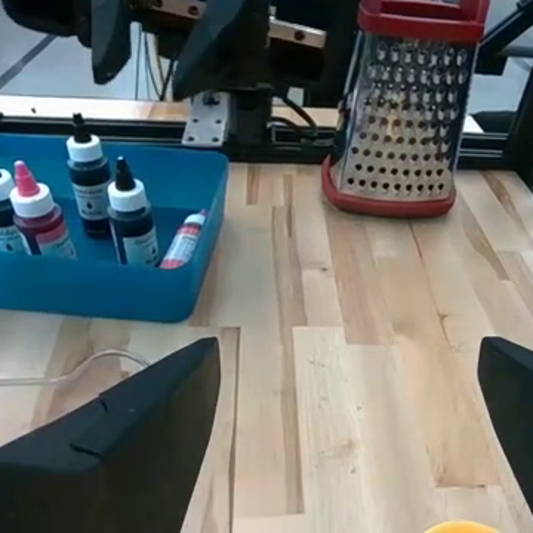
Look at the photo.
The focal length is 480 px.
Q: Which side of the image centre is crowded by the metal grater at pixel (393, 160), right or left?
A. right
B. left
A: A. right
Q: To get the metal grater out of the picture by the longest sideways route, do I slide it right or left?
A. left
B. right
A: A. left
